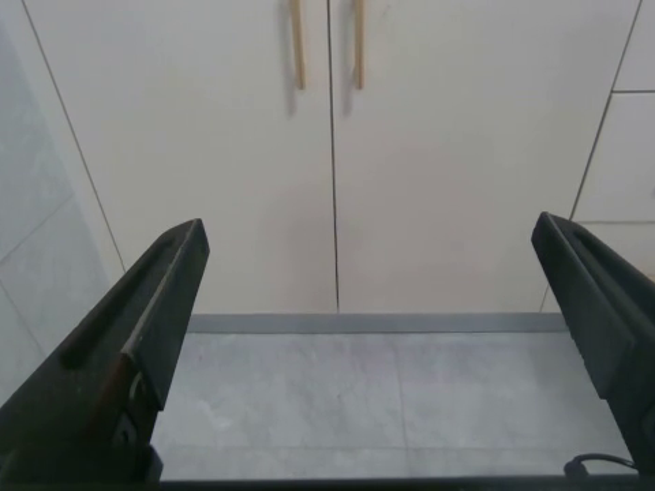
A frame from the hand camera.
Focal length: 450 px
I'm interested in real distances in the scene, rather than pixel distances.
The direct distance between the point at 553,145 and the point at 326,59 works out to 37.4cm.
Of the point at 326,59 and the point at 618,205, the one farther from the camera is the point at 618,205.
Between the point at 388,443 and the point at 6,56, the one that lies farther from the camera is the point at 388,443.
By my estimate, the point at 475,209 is 75.3cm from the camera.
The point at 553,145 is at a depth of 68.1cm.
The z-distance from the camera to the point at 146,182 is 74.3cm.
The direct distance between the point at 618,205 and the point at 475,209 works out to 24.2cm.
